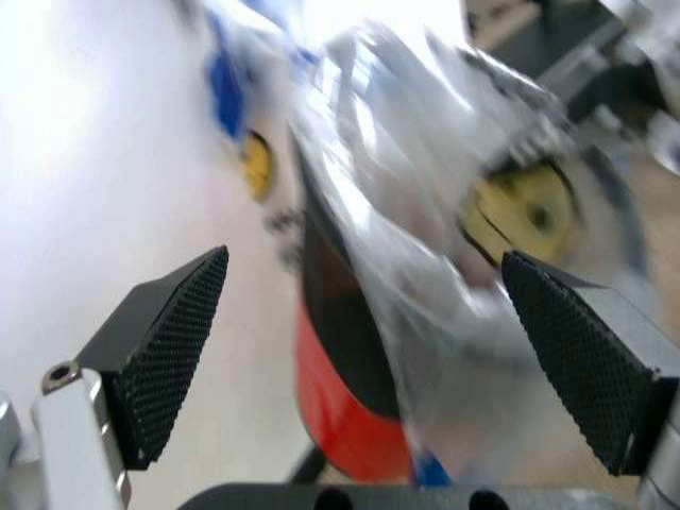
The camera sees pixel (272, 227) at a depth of forty-seven centimetres.
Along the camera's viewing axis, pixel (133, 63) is thirty-six centimetres out.
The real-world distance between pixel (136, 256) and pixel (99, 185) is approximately seven centimetres.
